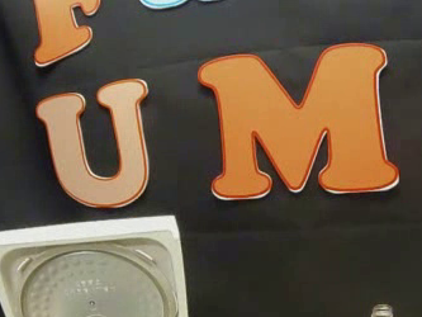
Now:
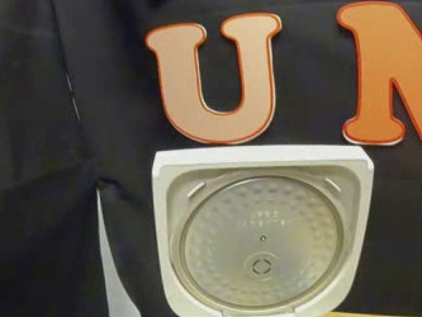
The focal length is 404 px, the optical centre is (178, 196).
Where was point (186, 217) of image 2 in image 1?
[22, 288]
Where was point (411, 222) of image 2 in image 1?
[289, 269]
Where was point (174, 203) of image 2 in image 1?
[9, 276]
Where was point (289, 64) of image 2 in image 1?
[159, 126]
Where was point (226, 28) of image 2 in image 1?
[100, 96]
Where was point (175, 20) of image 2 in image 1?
[59, 90]
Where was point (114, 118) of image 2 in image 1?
[18, 184]
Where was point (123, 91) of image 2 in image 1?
[24, 158]
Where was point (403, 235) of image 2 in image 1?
[284, 282]
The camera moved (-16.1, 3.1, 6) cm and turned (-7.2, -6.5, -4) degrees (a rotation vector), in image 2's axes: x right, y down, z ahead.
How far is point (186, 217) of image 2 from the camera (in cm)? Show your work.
In image 1: (22, 288)
Lens distortion: too large to triangulate
Estimated depth ≈ 46.1 cm
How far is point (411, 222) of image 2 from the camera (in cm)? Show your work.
In image 1: (289, 269)
Lens distortion: too large to triangulate
Estimated depth ≈ 72.2 cm
